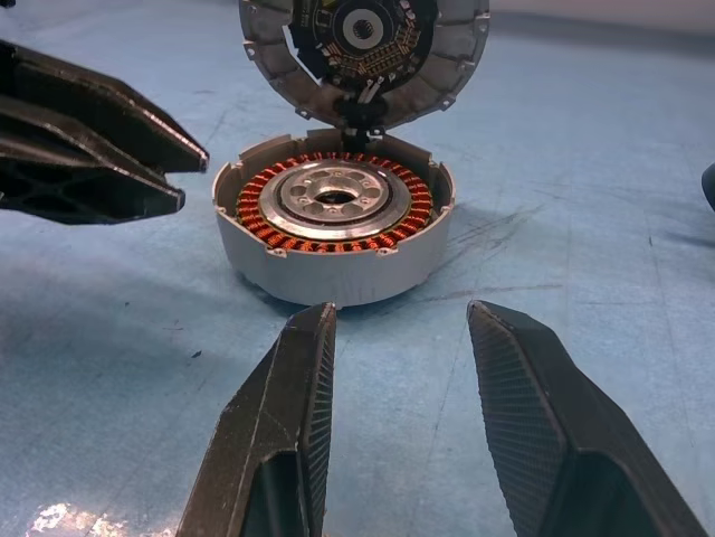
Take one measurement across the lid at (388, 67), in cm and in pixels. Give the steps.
Actual size: about 9.3 cm
Edges: (258, 67), (475, 67)
Apparent size = 475 - 258 = 217 px
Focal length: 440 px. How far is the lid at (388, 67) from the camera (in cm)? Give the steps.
Depth = focal length * actual size / apparent size = 440 * 9.3 / 217 = 18.9 cm
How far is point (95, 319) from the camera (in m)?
0.166
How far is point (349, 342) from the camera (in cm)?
16.1
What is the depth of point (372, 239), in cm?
16.8
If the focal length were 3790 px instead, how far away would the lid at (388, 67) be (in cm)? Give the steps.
Depth = focal length * actual size / apparent size = 3790 * 9.3 / 217 = 162.4 cm
